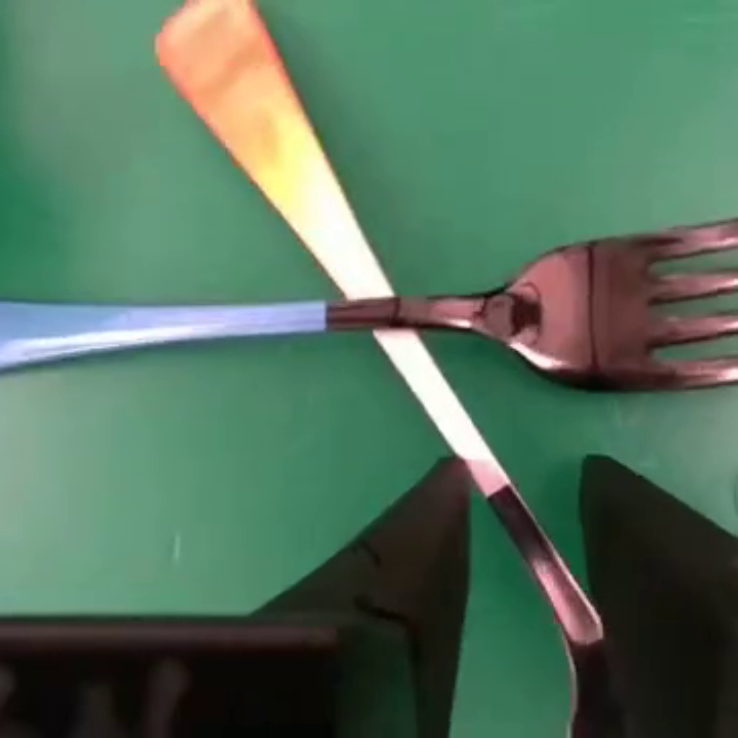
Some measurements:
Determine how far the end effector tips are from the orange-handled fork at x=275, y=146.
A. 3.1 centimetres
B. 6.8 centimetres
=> B.
